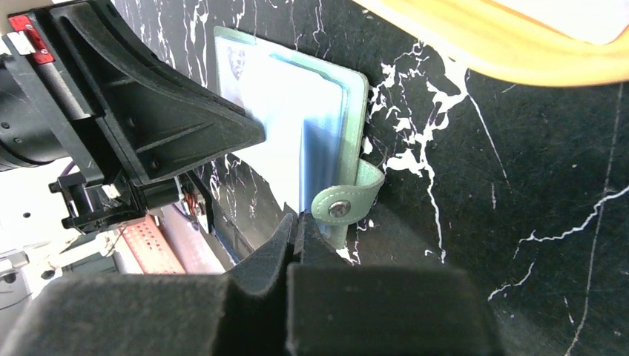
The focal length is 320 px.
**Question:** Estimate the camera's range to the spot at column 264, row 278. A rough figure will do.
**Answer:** Around 0.07 m

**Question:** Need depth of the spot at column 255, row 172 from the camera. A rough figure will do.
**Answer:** Around 0.27 m

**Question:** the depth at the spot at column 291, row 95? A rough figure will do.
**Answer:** Around 0.18 m

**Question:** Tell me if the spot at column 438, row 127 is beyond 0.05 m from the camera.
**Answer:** Yep

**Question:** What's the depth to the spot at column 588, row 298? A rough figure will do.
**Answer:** Around 0.10 m

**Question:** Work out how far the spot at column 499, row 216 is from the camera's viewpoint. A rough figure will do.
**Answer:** Around 0.12 m

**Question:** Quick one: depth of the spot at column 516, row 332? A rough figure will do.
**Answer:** Around 0.12 m

